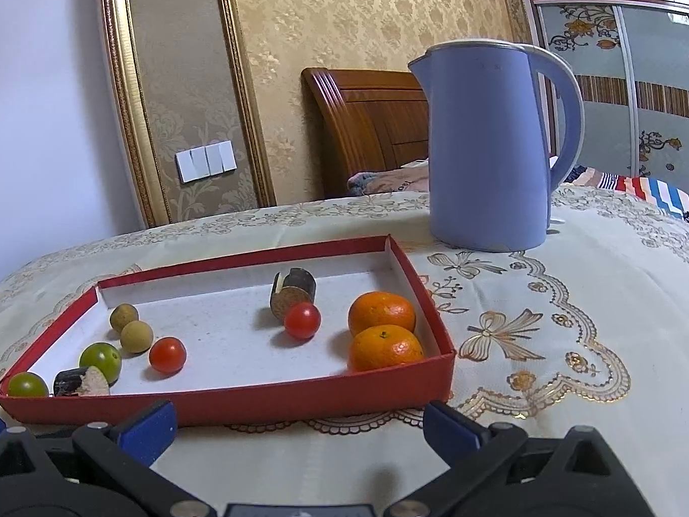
(1) Is a small leftward camera yaw a good way to centre the tall lilac kettle?
Solution: No
(2) Suppose a detector swapped the horizontal pixel positions of the tall lilac kettle and the orange at x=384, y=345, with x growing rightward. Would the x-value it gives the orange at x=384, y=345 be too large or too small?
Solution: Too large
(3) If both were equally far from the lens, would the tall lilac kettle block more of the view behind it than the red cherry tomato at x=303, y=320?
Solution: Yes
(4) First claim: the orange at x=384, y=345 is closer to the camera than the tall lilac kettle. Second claim: the tall lilac kettle is closer to the camera than the orange at x=384, y=345. Which should be rejected, the second claim or the first claim?
Solution: The second claim
(5) Would someone be mistaken to describe the tall lilac kettle as bigger than the red cherry tomato at x=303, y=320?
Solution: No
